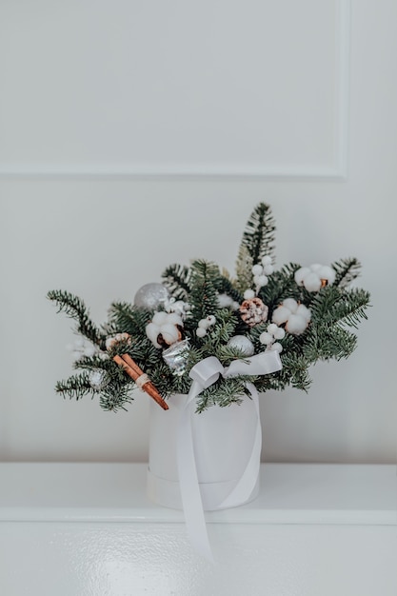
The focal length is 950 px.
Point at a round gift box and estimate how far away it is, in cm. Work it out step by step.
Pixel: (209, 450)
Edges: (148, 479), (257, 422)
Size in the image = √((257 - 148)² + (479 - 422)²) = 123 px
Real size ≈ 16.4 cm
Distance = focal length × real size / size in the image = 950 × 16.4 / 123 = 126.7 cm
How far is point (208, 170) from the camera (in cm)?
152.6
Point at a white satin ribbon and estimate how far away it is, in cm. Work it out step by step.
Pixel: (187, 444)
Edges: (196, 550), (236, 360)
Size in the image = √((236 - 196)² + (550 - 360)²) = 194 px
Real size ≈ 25.0 cm
Distance = focal length × real size / size in the image = 950 × 25.0 / 194 = 122.4 cm
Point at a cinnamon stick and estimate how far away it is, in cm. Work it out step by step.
Pixel: (138, 373)
Edges: (116, 354), (168, 408)
Size in the image = √((168 - 116)² + (408 - 354)²) = 75 px
Real size ≈ 9.7 cm
Distance = focal length × real size / size in the image = 950 × 9.7 / 75 = 122.9 cm
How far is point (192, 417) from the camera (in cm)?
125.4
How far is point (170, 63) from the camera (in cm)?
151.8
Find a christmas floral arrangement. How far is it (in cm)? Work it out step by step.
Pixel: (216, 326)
Edges: (56, 386), (365, 291)
Size in the image = √((365 - 56)² + (386 - 291)²) = 323 px
Real size ≈ 43.3 cm
Distance = focal length × real size / size in the image = 950 × 43.3 / 323 = 127.4 cm
